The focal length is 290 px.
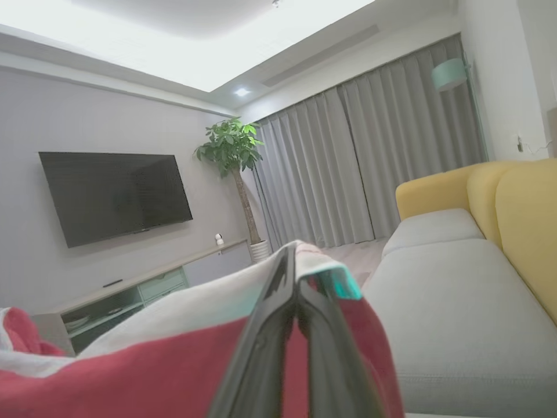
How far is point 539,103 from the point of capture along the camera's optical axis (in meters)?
1.513

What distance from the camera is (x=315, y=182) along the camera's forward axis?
406.2 centimetres

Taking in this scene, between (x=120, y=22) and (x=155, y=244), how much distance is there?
1865 millimetres

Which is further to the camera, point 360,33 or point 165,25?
point 360,33

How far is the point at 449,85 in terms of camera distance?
10.101 feet

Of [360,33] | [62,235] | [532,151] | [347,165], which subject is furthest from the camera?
[347,165]

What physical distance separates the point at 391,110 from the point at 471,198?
5.766ft

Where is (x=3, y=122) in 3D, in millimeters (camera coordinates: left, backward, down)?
(1973, -2119, -622)

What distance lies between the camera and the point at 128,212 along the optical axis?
103.41 inches

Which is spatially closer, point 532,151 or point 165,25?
point 532,151

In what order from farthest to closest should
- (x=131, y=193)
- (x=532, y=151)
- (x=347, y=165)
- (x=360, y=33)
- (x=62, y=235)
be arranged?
(x=347, y=165) → (x=360, y=33) → (x=131, y=193) → (x=62, y=235) → (x=532, y=151)

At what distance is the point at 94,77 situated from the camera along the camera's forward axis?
2.809 m

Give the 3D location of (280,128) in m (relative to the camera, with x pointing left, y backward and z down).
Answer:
(-0.032, -4.157, -1.140)

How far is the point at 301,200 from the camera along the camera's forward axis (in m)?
4.196

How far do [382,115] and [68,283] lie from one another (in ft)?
11.835

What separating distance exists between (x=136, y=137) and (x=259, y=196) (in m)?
1.900

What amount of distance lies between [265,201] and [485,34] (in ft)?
10.347

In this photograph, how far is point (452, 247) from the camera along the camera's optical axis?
1329mm

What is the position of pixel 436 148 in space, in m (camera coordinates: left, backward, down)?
(-1.886, -3.360, -0.718)

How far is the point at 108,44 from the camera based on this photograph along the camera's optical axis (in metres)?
2.556

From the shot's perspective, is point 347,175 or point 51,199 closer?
point 51,199

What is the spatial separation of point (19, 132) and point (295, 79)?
2.977 m

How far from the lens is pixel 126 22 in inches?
93.81
